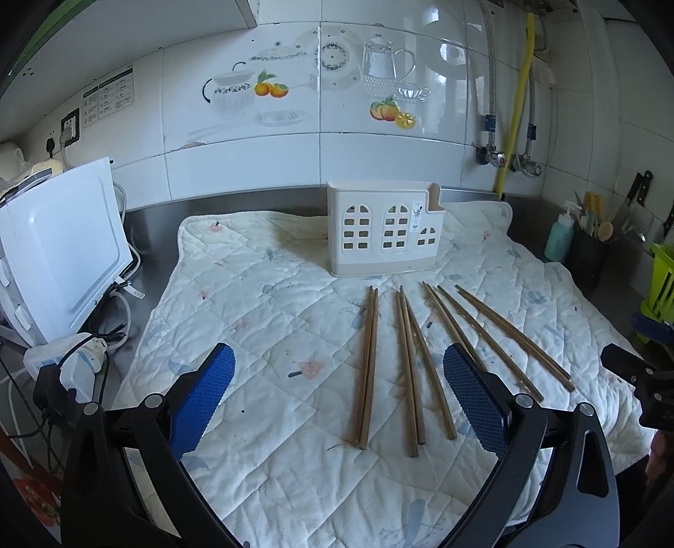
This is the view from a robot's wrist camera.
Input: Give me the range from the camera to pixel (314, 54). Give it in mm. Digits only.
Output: 366
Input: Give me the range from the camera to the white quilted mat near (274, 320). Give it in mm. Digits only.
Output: 325
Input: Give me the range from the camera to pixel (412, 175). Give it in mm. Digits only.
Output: 529
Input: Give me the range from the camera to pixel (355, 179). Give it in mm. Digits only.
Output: 517
